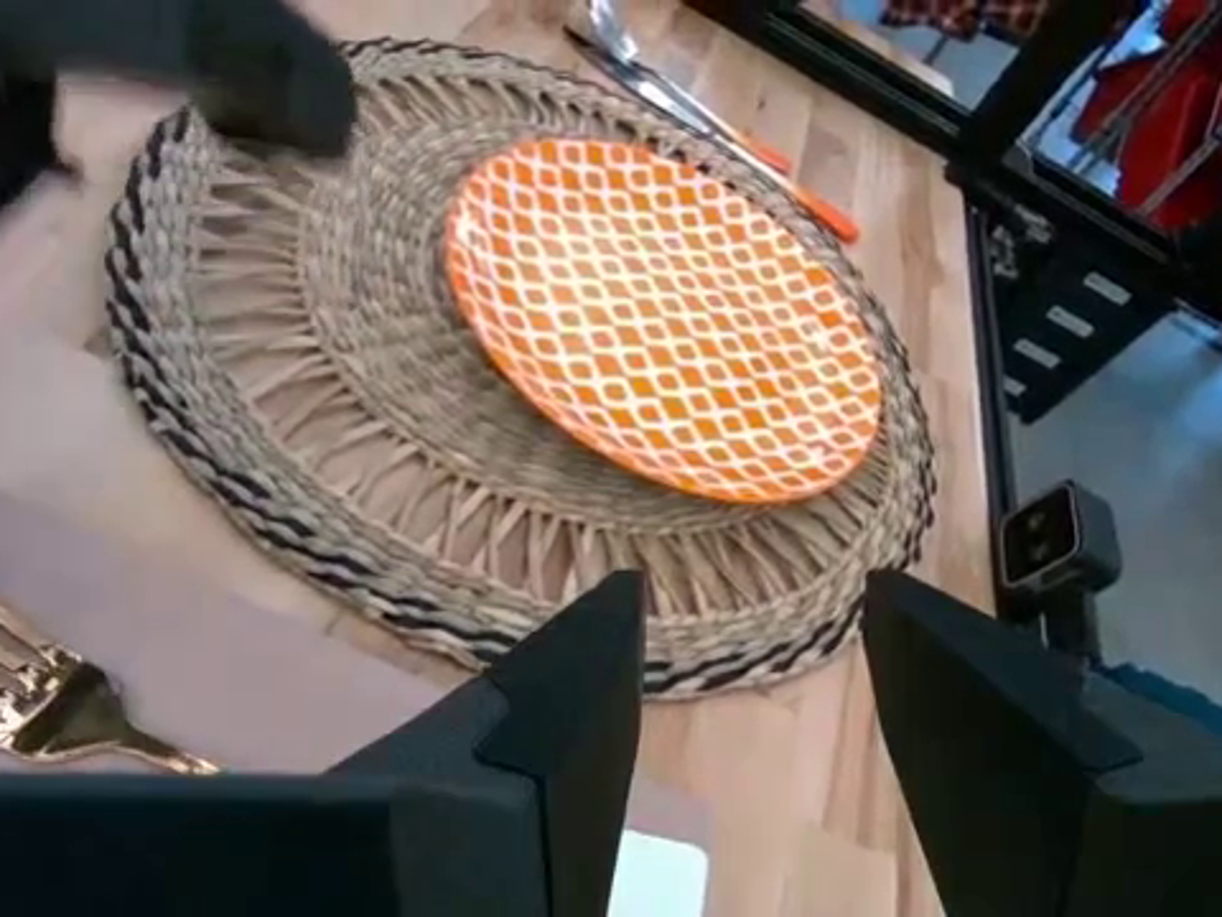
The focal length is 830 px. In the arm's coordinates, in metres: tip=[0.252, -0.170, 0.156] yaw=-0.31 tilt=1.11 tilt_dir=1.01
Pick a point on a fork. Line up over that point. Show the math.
Fork: pixel (44, 709)
Spot straight below the gripper: (449, 885)
Gap right in the picture ≈ -0.108 m
Gap up in the picture ≈ 0.028 m
Picture right, in the arm's axes = (cos(yaw), sin(yaw)) = (cos(-0.31), sin(-0.31)) = (0.952, -0.305)
Picture up, in the arm's axes = (-sin(yaw), cos(yaw)) = (0.305, 0.952)
Move = gap right × picture right + gap up × picture up = -0.108 × (0.952, -0.305) + 0.028 × (0.305, 0.952) = (-0.094, 0.060) m
Target = tip + move = (0.252, -0.170) + (-0.094, 0.060) = (0.158, -0.110) m
Length of the move = √((-0.094)² + 0.060²) = 0.112 m
Lined up already (within 0.02 m)? 0.112 ≥ 0.02, so no
